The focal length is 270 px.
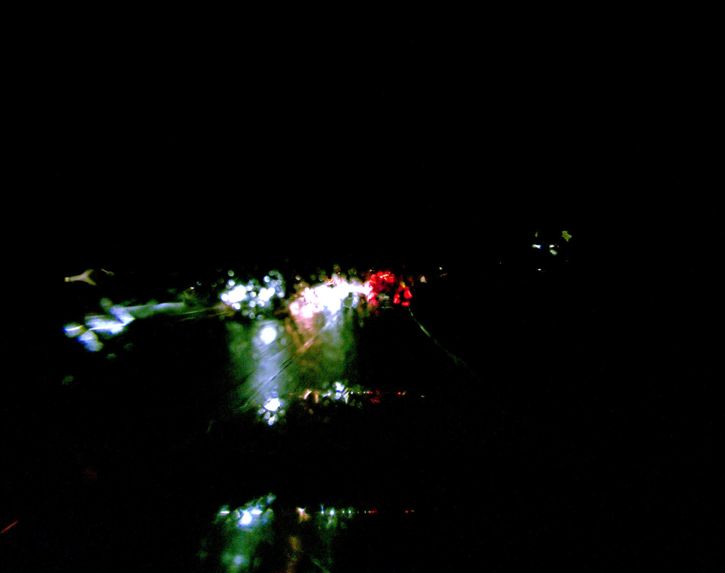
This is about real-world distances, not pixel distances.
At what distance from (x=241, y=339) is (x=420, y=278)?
36.6 m

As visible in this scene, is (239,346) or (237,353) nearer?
(237,353)

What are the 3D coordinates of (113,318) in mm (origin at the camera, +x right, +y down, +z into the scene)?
(-5391, 696, 5762)

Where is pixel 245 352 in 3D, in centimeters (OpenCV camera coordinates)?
(-282, 154, 626)

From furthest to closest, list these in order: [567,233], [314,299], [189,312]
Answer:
[314,299] > [189,312] > [567,233]

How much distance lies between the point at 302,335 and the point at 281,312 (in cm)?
731

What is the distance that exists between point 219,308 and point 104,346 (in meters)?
9.39

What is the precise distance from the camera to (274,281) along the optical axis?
16.2 meters

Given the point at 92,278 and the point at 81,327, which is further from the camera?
the point at 92,278

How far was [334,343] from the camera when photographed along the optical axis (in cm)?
712

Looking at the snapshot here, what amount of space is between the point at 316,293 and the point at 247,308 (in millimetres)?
11135

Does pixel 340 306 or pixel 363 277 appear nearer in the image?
pixel 363 277

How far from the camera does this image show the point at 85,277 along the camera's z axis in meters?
50.3

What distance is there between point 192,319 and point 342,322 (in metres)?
6.75

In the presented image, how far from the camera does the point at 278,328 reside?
32.7ft

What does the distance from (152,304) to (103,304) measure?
5197 mm

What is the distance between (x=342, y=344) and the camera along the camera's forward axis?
7.26m

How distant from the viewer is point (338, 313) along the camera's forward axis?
15063 millimetres

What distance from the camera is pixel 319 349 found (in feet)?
22.1

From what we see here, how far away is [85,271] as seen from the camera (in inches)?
1980

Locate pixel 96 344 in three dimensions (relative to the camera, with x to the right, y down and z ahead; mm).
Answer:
(-5366, 1157, 5368)

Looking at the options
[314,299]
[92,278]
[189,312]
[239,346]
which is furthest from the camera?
[92,278]

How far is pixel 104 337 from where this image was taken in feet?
18.1
